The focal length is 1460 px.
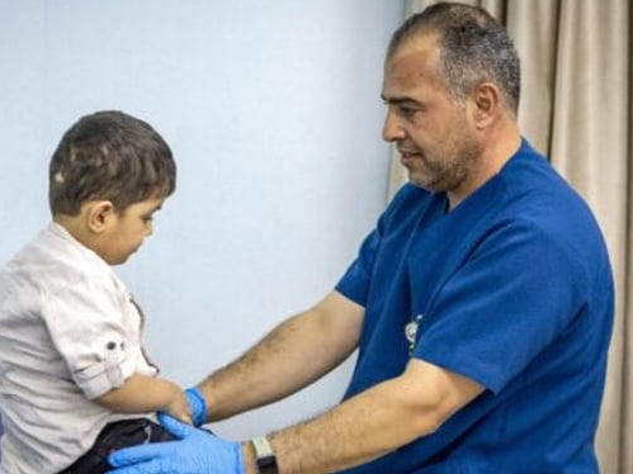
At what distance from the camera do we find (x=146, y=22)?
9.42 ft

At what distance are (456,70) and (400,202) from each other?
0.32 meters

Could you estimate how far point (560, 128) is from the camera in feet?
9.34

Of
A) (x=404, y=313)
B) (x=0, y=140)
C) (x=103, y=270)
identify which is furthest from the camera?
(x=0, y=140)

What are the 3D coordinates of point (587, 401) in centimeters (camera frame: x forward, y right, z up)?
(209, 39, -23)

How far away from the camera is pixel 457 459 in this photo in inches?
80.3

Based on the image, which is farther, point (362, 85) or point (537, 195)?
point (362, 85)

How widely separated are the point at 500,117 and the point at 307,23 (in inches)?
34.5

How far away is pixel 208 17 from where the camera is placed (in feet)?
9.48

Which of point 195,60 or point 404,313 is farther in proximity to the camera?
point 195,60

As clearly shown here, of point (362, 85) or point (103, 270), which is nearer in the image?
point (103, 270)

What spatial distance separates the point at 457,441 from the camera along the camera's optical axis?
6.75 feet

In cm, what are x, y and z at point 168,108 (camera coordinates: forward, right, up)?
(289, -29, 25)

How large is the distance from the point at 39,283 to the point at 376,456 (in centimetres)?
53

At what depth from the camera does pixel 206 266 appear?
295 centimetres

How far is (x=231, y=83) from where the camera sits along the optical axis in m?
2.91

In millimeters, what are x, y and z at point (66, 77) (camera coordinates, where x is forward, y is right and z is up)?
(2858, -489, 312)

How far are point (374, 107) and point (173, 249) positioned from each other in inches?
19.5

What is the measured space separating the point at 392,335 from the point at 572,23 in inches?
36.0

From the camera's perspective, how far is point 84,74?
2.86 m

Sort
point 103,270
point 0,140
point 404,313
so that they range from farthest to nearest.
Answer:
point 0,140, point 404,313, point 103,270

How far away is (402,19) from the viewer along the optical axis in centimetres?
293

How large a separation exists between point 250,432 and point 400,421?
1.13 meters
